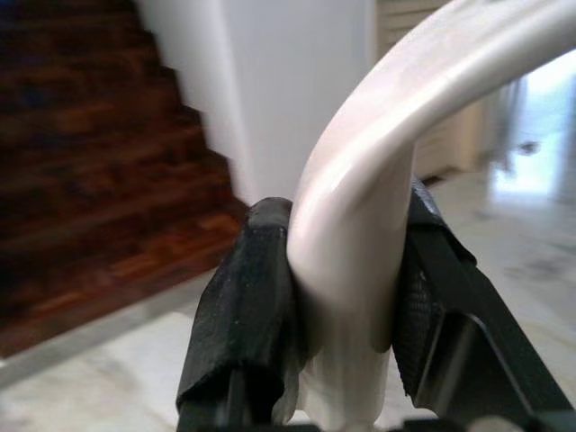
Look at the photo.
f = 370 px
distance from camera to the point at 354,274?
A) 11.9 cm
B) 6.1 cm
B
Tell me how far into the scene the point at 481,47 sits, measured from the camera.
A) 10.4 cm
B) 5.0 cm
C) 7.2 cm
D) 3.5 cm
C
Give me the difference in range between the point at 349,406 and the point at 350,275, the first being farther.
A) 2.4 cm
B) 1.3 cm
A
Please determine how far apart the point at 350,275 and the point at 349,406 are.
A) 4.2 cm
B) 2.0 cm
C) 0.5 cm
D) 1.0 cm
A
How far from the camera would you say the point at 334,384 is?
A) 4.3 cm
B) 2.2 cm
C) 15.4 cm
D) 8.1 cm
D
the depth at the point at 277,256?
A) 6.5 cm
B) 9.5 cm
A
